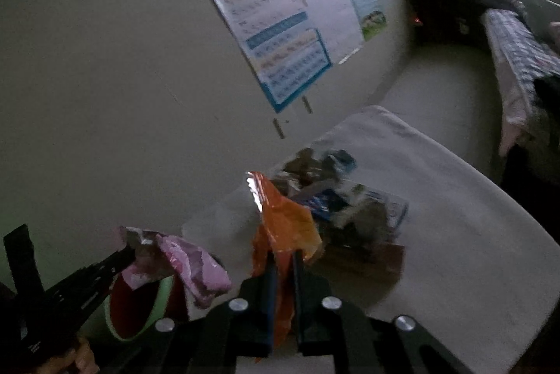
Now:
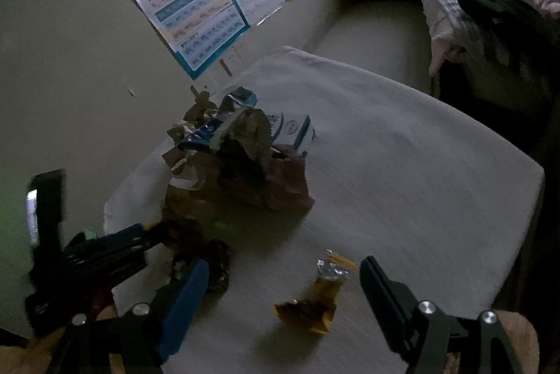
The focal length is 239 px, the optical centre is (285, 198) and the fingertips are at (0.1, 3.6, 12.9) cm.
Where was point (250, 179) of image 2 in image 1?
[360, 255]
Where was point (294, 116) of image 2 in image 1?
[395, 199]
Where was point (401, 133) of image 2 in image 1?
[472, 222]
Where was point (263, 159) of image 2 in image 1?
[374, 242]
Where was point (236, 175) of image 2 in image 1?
[345, 246]
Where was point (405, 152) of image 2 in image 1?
[472, 241]
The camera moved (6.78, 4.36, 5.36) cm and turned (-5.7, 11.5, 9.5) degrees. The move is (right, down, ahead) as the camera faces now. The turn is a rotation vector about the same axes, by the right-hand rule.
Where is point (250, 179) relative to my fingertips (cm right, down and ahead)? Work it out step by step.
Same point in image 1: (360, 255)
Lens distortion: too large to triangulate
Depth by eye ≈ 22.7 cm
Right of the camera = (x − centre x) × depth / focal length = (250 − 285) × 22.7 / 239 = -3.3 cm
Down from the camera = (y − centre y) × depth / focal length = (179 − 198) × 22.7 / 239 = -1.8 cm
From the fingertips = (right, down, depth) − fingertips = (-3.3, -1.8, 22.7) − (0.1, 3.6, 12.9) = (-3.4, -5.4, 9.8) cm
Between the fingers? no
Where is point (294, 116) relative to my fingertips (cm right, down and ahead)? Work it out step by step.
Same point in image 1: (395, 199)
Lens distortion: small
Without the rotation = (395, 199) rotated by (5.7, -11.5, -9.5) degrees = (339, 163)
Shift in y = 163 − 116 = 47 px
Pixels from centre = 163 − 198 = -35 px
Depth = (focal length × move down − pixels from centre × move ahead) / shift = (239 × 4.36 − (-35) × 5.36) / 47 = (1042.04 − (-187.6)) / 47 = 1229.64 / 47 = 26.2 cm
Right of the camera ≈ 1.0 cm
Down from the camera ≈ -9.3 cm
From the fingertips = (right, down, depth) − fingertips = (1.0, -9.3, 26.2) − (0.1, 3.6, 12.9) = (0.9, -12.9, 13.3) cm
Between the fingers? no
